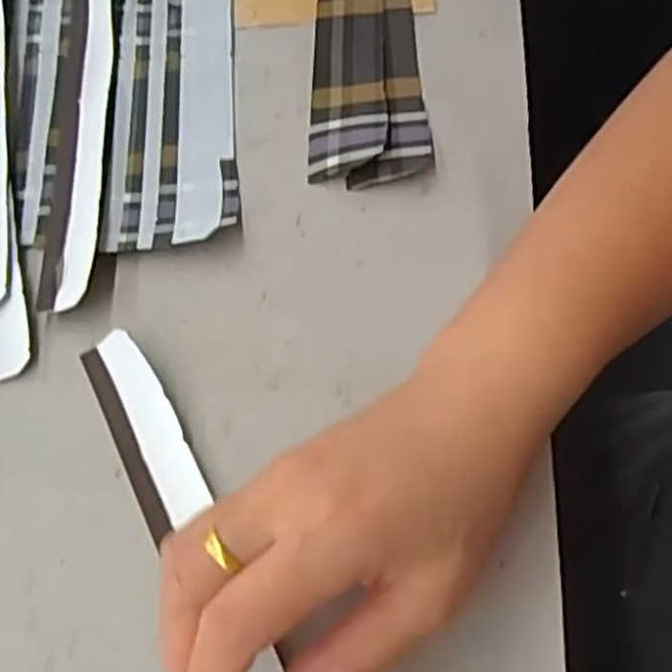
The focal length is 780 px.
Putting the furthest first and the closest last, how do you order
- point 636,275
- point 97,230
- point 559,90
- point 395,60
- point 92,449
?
point 559,90, point 395,60, point 97,230, point 92,449, point 636,275

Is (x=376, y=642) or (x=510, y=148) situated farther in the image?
(x=510, y=148)

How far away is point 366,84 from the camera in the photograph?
0.394 m

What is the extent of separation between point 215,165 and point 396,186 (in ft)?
0.280

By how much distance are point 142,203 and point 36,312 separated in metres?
0.072

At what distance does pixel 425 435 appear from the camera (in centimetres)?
22.0

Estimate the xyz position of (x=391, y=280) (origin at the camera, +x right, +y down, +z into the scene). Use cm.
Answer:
(2.3, -2.3, 33.1)

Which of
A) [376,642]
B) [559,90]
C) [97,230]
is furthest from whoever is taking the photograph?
[559,90]

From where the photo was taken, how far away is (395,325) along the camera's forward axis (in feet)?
1.043

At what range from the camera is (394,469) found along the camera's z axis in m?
0.211

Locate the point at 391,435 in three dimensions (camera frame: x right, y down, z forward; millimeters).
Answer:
(16, 29, 222)

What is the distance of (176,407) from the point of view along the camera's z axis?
11.72 inches

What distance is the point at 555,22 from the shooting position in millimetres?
584

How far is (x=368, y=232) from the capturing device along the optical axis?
349 mm

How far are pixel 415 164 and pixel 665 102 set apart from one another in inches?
4.07

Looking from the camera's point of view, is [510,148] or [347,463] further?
[510,148]

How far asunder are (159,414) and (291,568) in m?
0.115

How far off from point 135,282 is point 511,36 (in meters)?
0.224

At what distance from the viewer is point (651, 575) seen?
0.366m

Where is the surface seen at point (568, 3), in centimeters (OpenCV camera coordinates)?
(15.9, -22.8, 57.6)

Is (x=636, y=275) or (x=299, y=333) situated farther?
(x=299, y=333)

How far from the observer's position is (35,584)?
0.871 feet

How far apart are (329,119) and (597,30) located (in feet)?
0.971
